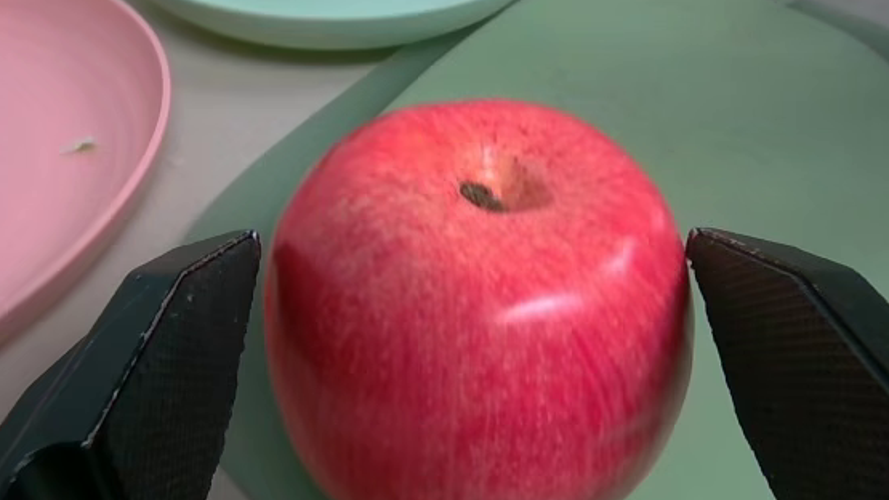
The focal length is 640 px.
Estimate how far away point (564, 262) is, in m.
0.091
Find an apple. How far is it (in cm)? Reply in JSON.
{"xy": [479, 329], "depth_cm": 8.6}
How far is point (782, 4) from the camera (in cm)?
30.1
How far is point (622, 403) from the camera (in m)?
0.089
